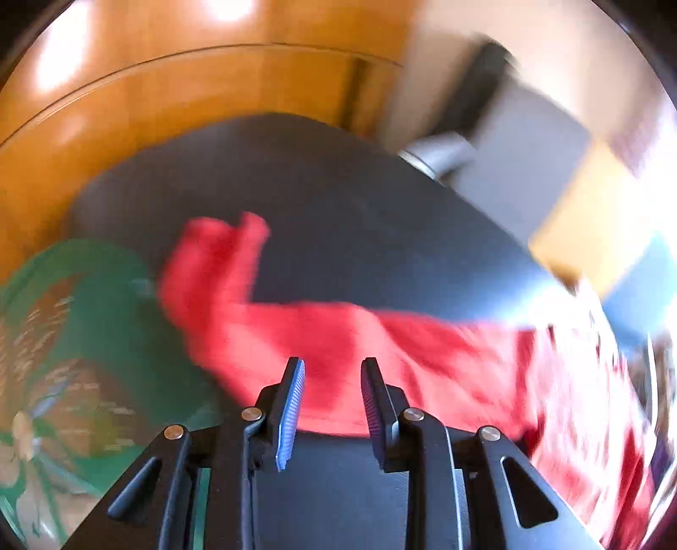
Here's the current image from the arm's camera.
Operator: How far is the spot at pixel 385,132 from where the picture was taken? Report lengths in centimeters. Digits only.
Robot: 108.7
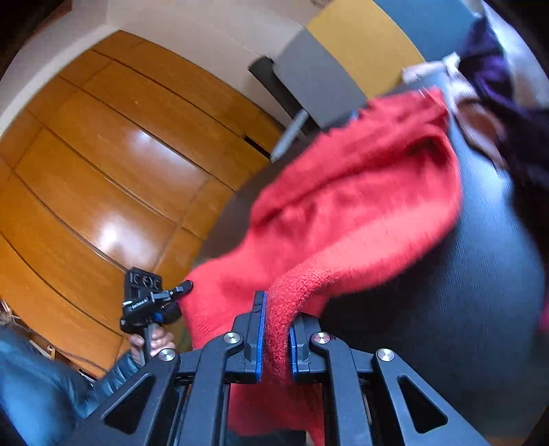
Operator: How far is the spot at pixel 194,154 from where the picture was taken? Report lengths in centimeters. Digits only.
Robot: 123.9
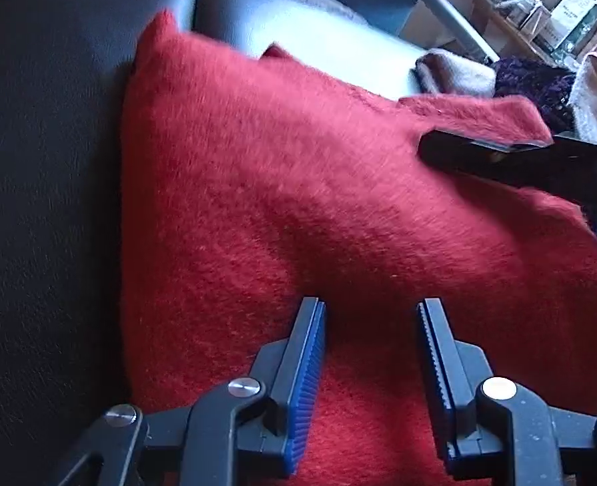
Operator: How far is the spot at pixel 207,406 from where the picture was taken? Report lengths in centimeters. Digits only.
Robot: 8.2
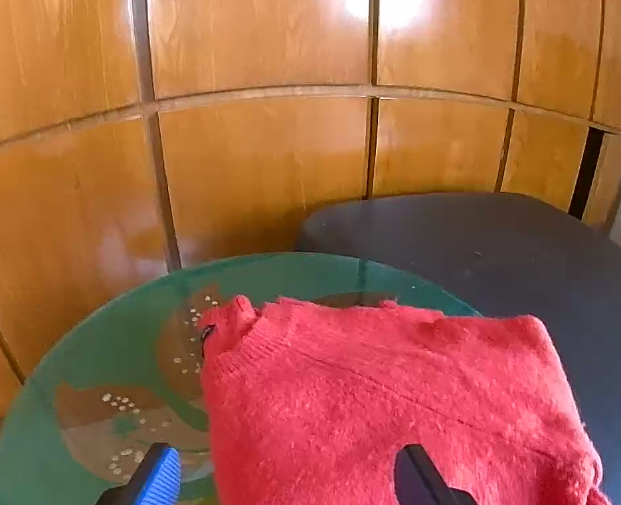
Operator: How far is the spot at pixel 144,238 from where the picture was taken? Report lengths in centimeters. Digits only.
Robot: 68.1
